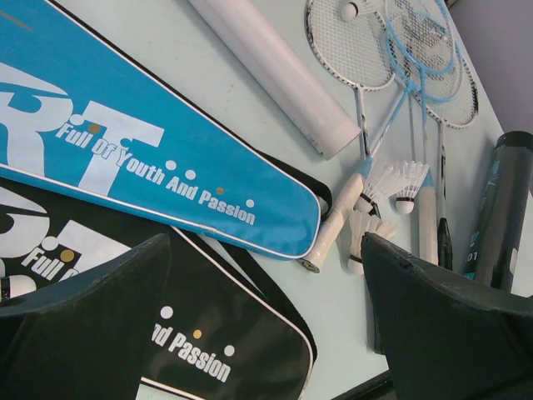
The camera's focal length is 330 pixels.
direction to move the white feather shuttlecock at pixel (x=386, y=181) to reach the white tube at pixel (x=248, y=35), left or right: left
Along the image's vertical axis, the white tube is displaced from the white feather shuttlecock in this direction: up.
